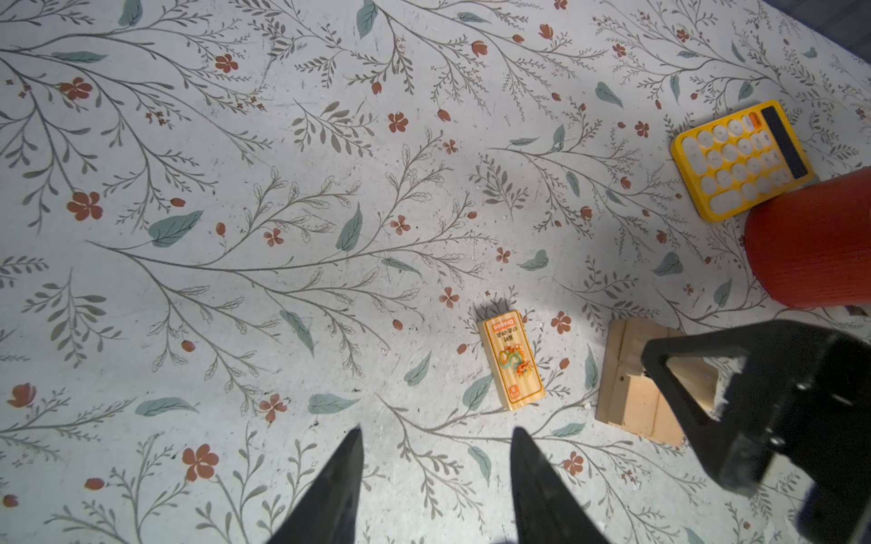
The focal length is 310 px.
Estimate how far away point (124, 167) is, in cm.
19.8
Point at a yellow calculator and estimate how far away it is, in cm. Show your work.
Location: (740, 160)
Opposite edges: (722, 117), (760, 203)
Apparent size = sqrt((760 - 722)^2 + (203 - 117)^2) = 94 px
Real size ≈ 8.6 cm
Distance from the camera = focal length * real size / apparent size = 310 * 8.6 / 94 = 28.4 cm
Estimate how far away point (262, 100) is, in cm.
22.4
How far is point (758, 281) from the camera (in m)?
0.293
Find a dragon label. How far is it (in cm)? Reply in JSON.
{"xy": [511, 361], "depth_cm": 21.6}
